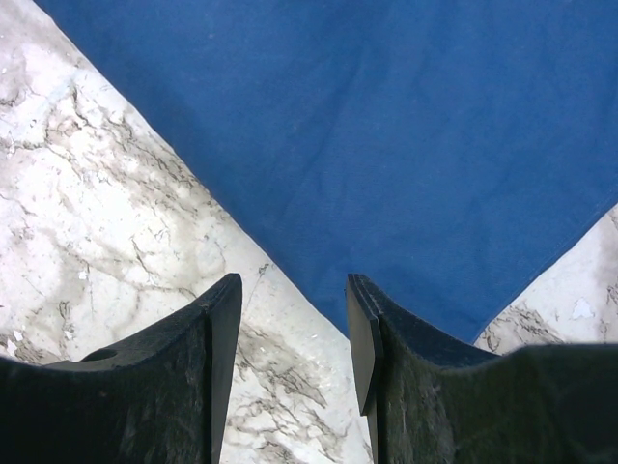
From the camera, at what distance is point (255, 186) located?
23.7cm

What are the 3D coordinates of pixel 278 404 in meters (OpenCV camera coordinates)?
(-0.024, 0.125, 0.277)

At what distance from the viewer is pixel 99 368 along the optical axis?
0.193ft

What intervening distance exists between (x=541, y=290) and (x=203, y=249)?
0.242 m

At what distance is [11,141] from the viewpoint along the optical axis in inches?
10.47

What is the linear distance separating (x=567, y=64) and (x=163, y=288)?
0.312 meters

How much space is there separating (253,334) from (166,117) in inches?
6.19

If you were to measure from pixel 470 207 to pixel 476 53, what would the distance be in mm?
98

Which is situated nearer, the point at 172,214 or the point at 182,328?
the point at 182,328

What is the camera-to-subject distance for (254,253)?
26.9 cm

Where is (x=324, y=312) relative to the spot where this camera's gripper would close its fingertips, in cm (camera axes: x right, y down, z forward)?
(1.6, 3.5, 10.6)

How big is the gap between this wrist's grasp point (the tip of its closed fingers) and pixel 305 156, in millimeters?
111

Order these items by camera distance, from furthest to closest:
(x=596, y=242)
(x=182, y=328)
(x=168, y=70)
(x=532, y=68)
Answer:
(x=596, y=242), (x=532, y=68), (x=168, y=70), (x=182, y=328)

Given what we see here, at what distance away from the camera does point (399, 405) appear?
0.067 meters

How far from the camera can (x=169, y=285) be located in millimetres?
272

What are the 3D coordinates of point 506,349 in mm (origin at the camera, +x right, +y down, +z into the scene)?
(141, 83, 271)

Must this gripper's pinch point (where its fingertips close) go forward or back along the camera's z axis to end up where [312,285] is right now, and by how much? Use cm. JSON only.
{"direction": "forward", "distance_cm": 10.3}

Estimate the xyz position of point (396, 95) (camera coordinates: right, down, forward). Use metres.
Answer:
(0.054, -0.088, 0.241)

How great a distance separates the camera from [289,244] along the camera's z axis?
24.6 centimetres

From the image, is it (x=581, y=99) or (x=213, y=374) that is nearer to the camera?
(x=213, y=374)

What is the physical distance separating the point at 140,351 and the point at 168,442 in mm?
18

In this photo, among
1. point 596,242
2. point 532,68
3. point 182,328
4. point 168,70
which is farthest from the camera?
point 596,242

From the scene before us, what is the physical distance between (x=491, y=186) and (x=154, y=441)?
0.799 ft

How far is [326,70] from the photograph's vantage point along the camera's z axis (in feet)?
0.751

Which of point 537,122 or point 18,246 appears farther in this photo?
point 18,246

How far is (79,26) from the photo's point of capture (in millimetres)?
233

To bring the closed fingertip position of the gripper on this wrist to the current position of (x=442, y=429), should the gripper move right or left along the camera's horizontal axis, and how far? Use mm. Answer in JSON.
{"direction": "right", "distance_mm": 26}
